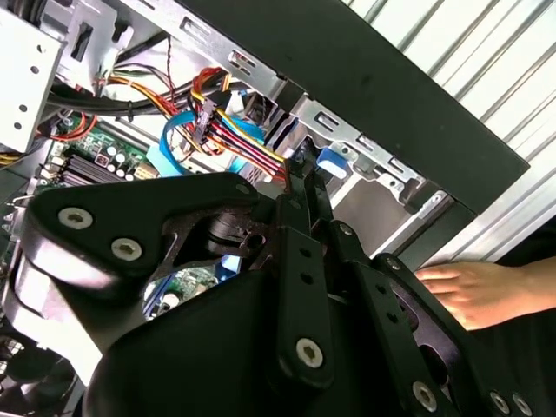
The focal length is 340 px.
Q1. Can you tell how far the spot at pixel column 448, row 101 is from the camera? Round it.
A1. 16 centimetres

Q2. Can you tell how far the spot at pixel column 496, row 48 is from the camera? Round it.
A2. 31 centimetres

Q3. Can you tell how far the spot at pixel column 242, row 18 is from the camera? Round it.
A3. 13 centimetres

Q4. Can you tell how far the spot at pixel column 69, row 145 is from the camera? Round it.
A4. 32 centimetres

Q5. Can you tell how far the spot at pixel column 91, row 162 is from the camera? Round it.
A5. 32 centimetres

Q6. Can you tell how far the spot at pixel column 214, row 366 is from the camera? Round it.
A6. 6 centimetres

